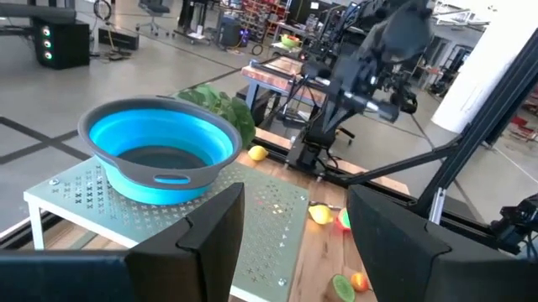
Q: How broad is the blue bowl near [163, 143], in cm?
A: 16.5 centimeters
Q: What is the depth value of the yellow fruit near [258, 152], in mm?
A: 789 millimeters
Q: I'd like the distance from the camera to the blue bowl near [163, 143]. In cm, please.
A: 43.5 centimeters
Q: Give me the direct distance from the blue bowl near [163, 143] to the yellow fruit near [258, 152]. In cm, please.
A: 37.9 centimeters
